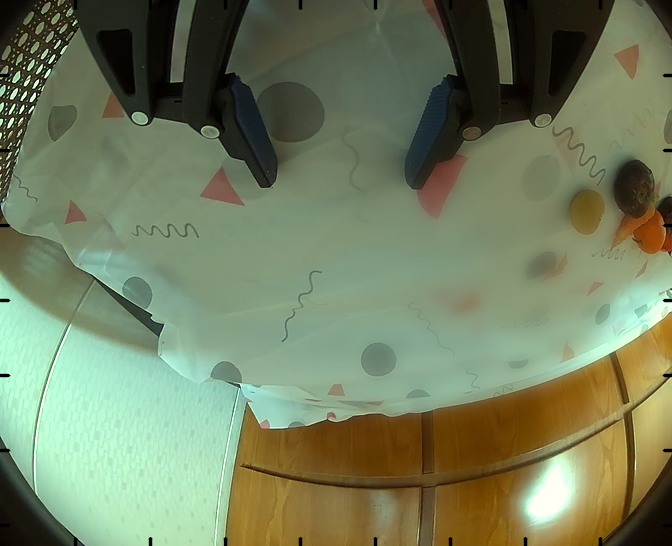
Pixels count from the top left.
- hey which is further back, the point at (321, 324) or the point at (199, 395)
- the point at (199, 395)
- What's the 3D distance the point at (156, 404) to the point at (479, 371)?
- 49.5 centimeters
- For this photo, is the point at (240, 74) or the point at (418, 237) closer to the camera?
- the point at (240, 74)
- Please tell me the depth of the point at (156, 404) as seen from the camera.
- 29.8 centimeters
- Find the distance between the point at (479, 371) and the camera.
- 24.9 centimeters
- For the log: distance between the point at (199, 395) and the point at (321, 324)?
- 38.5 centimeters
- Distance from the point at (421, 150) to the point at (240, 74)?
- 8.5 centimeters
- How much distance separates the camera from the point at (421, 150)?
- 9.1 centimeters
